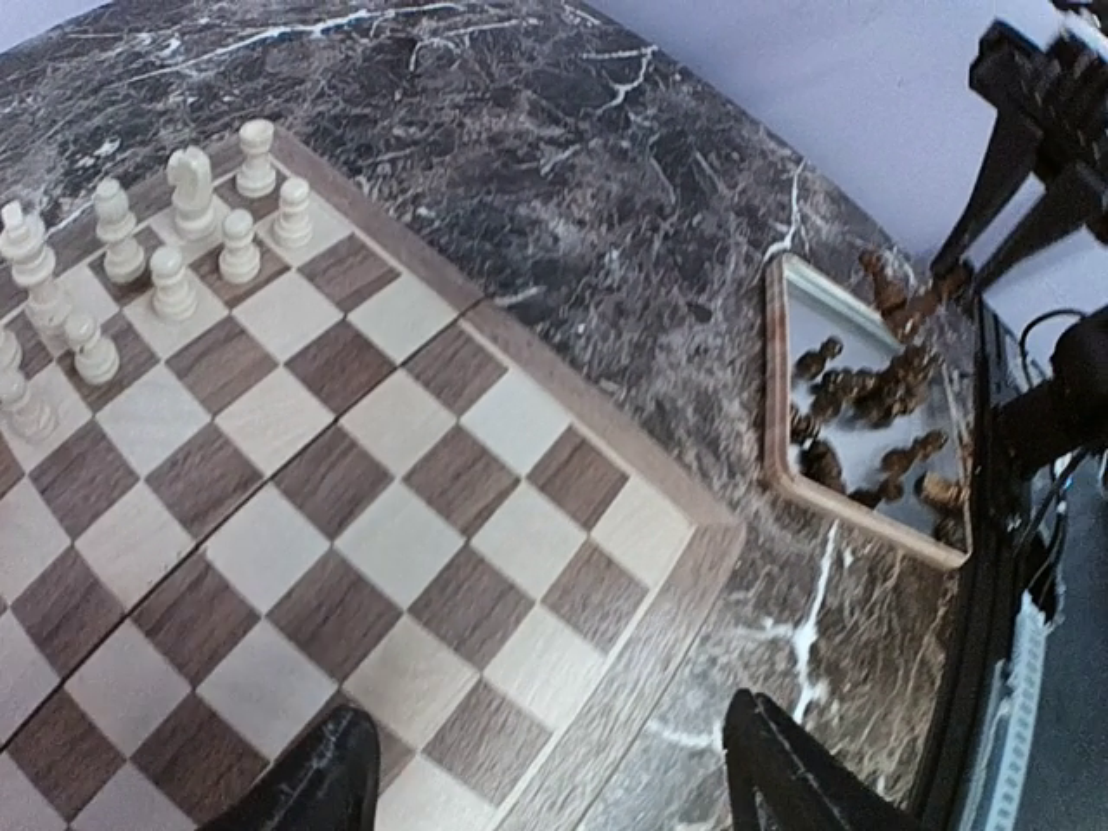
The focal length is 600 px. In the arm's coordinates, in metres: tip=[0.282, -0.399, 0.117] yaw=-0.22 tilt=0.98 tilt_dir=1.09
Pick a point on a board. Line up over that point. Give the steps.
Board: pixel (340, 485)
Where the gripper would land: (453, 728)
Gap right in the picture ≈ -0.040 m
Gap up in the picture ≈ 0.072 m
Picture right, in the arm's axes = (cos(yaw), sin(yaw)) = (cos(-0.22), sin(-0.22)) = (0.976, -0.218)
Picture up, in the arm's axes = (-sin(yaw), cos(yaw)) = (0.218, 0.976)
Move = gap right × picture right + gap up × picture up = -0.040 × (0.976, -0.218) + 0.072 × (0.218, 0.976) = (-0.023, 0.079) m
New position = tip + move = (0.282, -0.399) + (-0.023, 0.079) = (0.259, -0.320) m
Length of the move = √((-0.023)² + 0.079²) = 0.082 m
Lined up already (within 0.02 m)? 0.082 ≥ 0.02, so no
